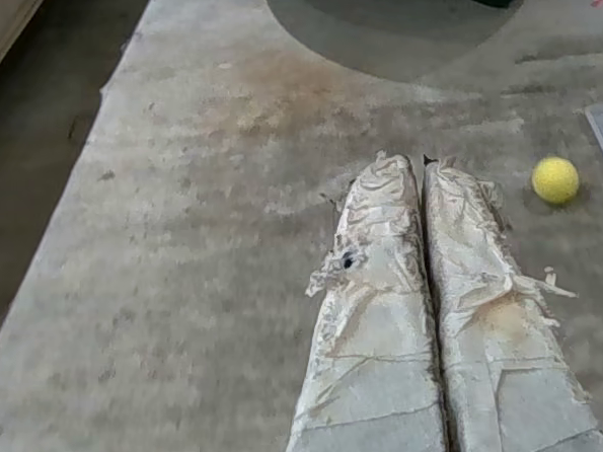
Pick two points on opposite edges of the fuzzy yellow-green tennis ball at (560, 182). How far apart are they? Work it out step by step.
Physical span ≈ 6.9 cm
Edges: (534, 169), (577, 191)
Span in pixels = √((577 - 534)² + (191 - 169)²) = 48 px
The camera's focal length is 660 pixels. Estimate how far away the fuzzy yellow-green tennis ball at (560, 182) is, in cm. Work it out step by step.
Distance = focal length × physical span / span in pixels = 660 × 6.9 / 48 = 94.9 cm
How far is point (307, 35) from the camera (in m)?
1.351
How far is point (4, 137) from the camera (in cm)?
125.0
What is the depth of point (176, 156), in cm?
114.5
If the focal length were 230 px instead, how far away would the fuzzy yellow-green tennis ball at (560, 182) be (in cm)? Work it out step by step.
Distance = focal length × physical span / span in pixels = 230 × 6.9 / 48 = 33.1 cm
